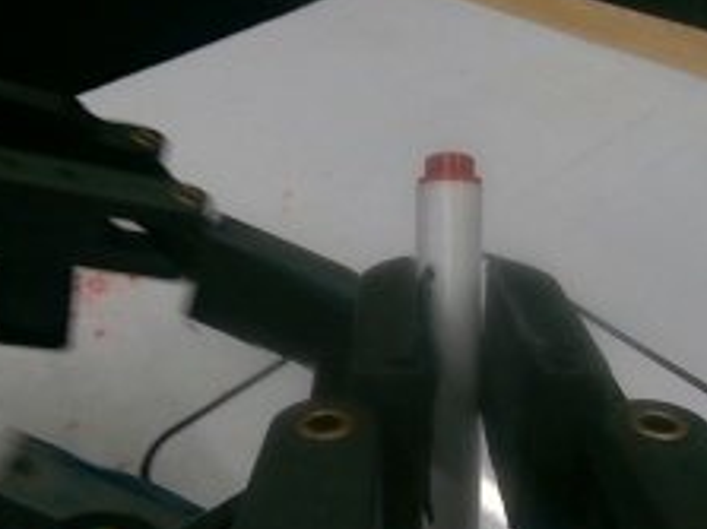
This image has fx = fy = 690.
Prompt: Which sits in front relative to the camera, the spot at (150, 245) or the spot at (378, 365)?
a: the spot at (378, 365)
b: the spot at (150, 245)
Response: a

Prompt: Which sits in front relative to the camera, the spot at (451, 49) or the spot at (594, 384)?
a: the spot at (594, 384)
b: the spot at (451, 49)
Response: a

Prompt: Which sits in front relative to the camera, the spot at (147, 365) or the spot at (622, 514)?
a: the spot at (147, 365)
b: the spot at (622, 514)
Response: b

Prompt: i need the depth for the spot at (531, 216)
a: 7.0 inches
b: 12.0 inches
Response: b

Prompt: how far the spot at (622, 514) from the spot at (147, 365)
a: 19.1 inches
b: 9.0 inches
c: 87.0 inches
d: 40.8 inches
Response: b

